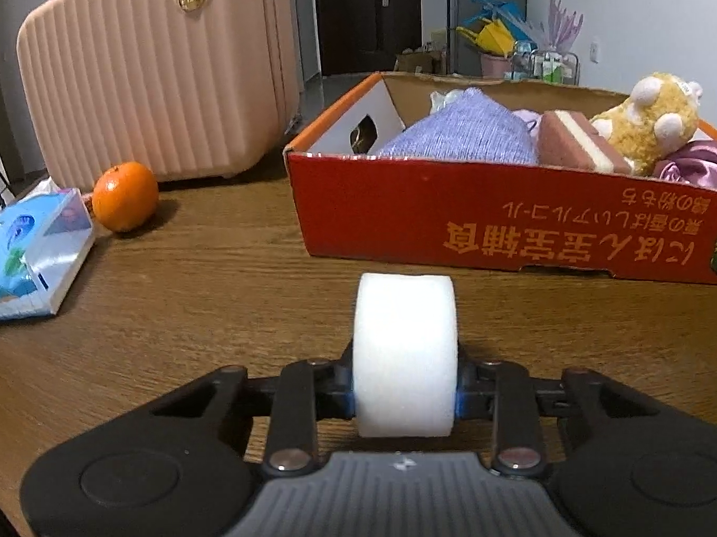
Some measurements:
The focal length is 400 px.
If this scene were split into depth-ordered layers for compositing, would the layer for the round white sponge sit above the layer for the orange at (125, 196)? yes
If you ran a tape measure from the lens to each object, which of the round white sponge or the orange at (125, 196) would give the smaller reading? the round white sponge
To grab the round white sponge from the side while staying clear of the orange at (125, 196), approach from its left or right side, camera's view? right
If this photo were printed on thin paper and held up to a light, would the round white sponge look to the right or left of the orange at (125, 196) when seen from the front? right
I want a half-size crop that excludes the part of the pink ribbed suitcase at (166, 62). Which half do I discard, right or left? left
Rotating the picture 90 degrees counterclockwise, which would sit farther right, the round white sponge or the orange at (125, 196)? the round white sponge
